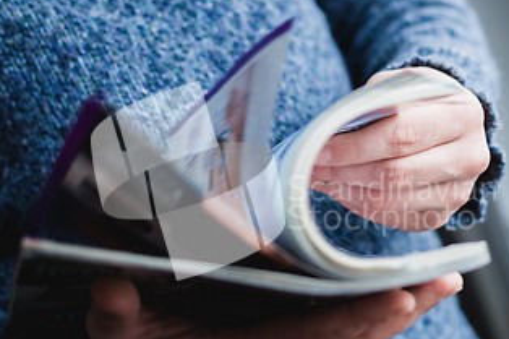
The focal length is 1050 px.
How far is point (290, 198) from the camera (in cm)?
56.0
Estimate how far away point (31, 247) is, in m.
0.502
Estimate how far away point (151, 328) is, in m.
0.603
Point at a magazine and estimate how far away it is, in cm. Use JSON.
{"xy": [213, 200], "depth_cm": 55.1}
